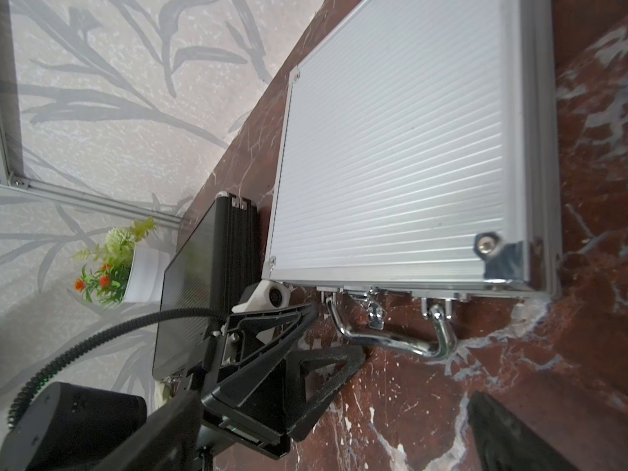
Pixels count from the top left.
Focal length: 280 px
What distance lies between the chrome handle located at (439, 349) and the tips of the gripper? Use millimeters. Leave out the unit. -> 104
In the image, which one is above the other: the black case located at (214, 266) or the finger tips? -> the black case located at (214, 266)
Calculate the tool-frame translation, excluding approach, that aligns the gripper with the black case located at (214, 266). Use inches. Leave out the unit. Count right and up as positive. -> [-6.0, -3.6]
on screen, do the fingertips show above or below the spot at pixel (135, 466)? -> above
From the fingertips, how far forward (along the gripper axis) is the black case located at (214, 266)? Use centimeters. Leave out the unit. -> 24.1
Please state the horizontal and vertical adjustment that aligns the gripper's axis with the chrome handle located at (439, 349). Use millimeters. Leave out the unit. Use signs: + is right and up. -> [67, -44]
